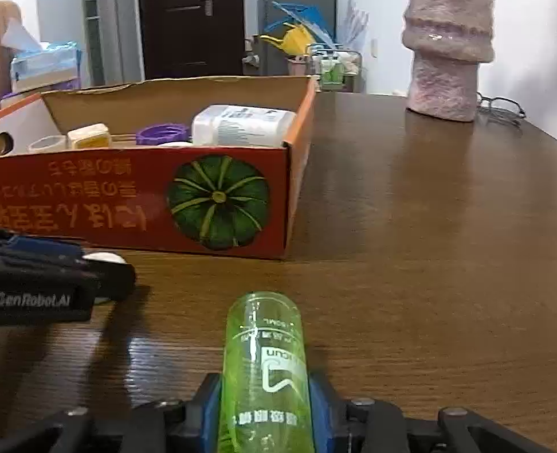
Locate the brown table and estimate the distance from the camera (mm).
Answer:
(494, 271), 244 mm

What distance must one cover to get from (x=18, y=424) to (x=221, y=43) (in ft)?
15.96

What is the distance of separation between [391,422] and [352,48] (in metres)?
2.49

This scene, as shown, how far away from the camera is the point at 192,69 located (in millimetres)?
4606

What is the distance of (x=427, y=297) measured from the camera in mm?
221

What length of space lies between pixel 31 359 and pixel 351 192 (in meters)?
0.26

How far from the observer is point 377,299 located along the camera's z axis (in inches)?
8.68

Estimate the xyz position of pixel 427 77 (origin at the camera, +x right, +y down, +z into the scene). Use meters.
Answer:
(0.210, -0.216, 0.558)

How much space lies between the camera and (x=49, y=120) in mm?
451

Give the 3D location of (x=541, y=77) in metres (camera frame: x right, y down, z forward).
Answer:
(0.441, -0.268, 0.593)

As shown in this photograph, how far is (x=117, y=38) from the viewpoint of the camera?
12.339 ft

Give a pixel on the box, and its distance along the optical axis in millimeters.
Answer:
[127, 208], 243 millimeters

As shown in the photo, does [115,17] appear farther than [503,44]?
Yes

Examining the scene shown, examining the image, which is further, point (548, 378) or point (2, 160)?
point (2, 160)

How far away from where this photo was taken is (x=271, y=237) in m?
0.24

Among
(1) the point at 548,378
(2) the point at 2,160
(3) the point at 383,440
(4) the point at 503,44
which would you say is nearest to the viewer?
(3) the point at 383,440

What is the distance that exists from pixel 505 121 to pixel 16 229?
67.3cm

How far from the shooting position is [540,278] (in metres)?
0.24

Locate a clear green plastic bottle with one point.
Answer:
(266, 386)

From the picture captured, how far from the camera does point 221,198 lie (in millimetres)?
232
